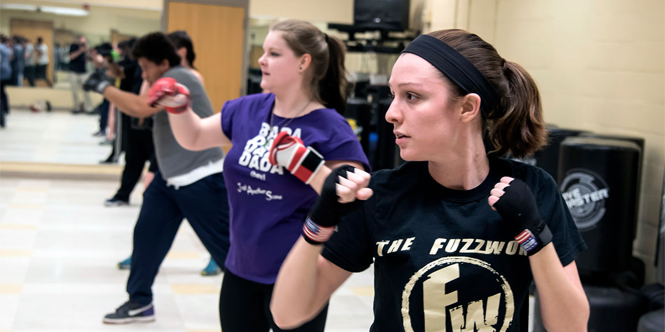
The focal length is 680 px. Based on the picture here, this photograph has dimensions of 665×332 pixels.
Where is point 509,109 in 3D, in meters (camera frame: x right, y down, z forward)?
(0.32, -0.10, 1.25)

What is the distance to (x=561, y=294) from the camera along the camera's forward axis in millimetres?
1181

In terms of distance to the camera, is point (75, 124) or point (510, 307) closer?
point (510, 307)

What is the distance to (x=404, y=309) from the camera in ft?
3.95

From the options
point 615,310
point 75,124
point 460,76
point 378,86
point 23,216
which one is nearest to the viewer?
point 460,76

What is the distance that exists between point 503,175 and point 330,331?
2609 mm

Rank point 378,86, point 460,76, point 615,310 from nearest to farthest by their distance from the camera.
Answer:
point 460,76 → point 615,310 → point 378,86

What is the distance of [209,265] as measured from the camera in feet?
15.3

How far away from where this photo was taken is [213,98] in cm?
817

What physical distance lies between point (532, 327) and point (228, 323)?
2.10m

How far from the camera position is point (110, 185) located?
26.0 ft

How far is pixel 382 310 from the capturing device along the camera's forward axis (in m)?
1.25

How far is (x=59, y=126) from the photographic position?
357 inches

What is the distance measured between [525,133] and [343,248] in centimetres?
40

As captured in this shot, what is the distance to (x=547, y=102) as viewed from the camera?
523 centimetres

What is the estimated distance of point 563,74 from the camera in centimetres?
497

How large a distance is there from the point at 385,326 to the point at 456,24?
5549 millimetres

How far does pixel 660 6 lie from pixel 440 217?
3336 mm

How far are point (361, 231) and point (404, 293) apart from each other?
133 millimetres

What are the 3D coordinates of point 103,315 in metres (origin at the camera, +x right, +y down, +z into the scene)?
(-1.26, 0.82, 3.73)

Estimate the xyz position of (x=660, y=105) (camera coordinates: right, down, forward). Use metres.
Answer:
(1.87, -0.34, 3.87)

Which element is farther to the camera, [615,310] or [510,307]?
[615,310]

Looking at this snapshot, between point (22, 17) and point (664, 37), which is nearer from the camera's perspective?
point (664, 37)
